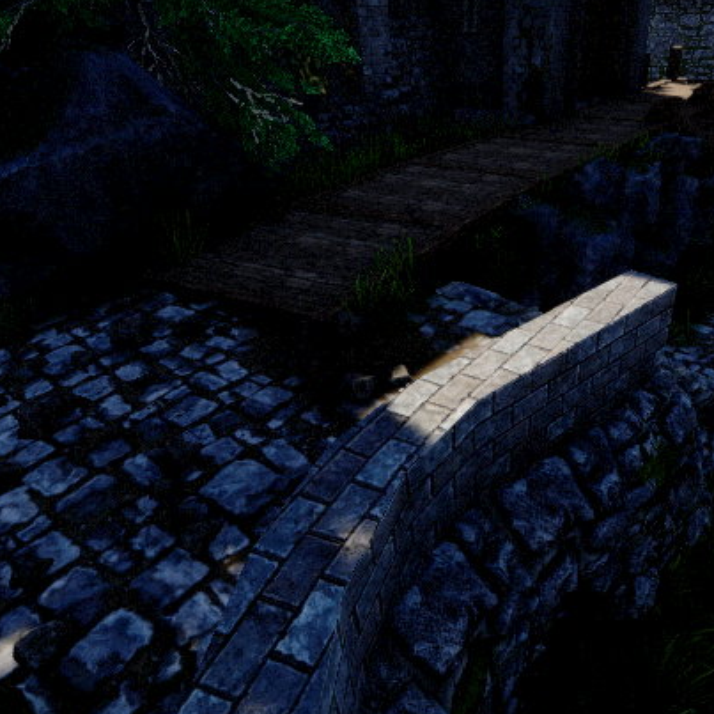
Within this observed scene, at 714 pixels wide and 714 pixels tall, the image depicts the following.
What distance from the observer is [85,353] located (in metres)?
5.53

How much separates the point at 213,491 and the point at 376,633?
1.54 meters

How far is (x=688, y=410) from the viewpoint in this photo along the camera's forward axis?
4.50 metres

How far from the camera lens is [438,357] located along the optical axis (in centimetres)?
491

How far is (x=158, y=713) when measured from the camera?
2657 mm

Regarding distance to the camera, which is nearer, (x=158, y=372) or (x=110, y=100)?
(x=158, y=372)

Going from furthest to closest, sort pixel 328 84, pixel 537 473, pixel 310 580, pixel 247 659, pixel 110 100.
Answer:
pixel 328 84, pixel 110 100, pixel 537 473, pixel 310 580, pixel 247 659

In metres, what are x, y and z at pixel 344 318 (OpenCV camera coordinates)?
(-0.08, -0.36, 5.41)

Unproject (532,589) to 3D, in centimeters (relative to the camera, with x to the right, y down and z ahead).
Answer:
(116, 153, 357)

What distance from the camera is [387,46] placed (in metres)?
13.1

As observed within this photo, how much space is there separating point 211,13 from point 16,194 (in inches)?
108

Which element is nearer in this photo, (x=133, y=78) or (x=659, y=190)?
(x=133, y=78)

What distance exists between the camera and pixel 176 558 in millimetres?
3331

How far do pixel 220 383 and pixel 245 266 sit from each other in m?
2.51

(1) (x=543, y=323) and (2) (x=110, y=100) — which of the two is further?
(2) (x=110, y=100)

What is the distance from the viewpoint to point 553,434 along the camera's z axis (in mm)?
3914

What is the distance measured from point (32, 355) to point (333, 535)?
4.44 m

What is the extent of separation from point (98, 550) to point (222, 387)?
1675 millimetres

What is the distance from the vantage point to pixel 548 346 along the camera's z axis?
3.64 metres

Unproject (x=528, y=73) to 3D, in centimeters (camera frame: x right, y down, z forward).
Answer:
(405, -660, 1288)

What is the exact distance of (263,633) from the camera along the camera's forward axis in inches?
85.4

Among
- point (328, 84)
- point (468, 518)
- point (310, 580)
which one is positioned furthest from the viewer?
point (328, 84)

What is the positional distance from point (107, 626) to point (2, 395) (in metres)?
2.96
